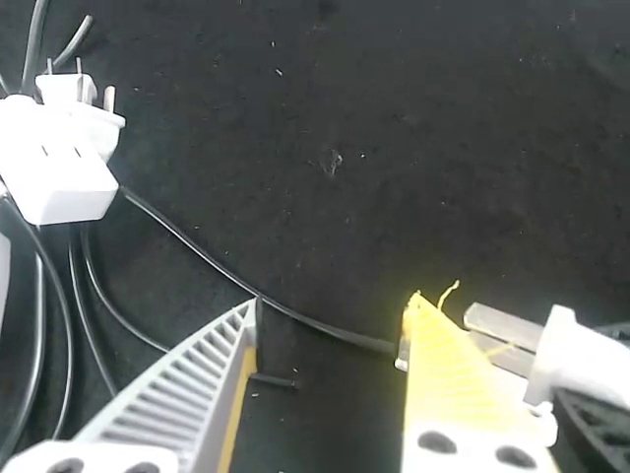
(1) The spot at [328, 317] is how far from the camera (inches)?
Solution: It's roughly 7.3 in from the lens.
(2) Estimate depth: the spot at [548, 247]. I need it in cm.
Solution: The depth is 21.3 cm.
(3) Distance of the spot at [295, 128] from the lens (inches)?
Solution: It's roughly 9.0 in from the lens.
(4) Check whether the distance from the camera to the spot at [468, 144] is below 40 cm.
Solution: Yes.
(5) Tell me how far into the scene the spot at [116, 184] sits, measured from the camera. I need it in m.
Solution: I'd say 0.177 m.
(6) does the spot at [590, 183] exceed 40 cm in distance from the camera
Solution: No.
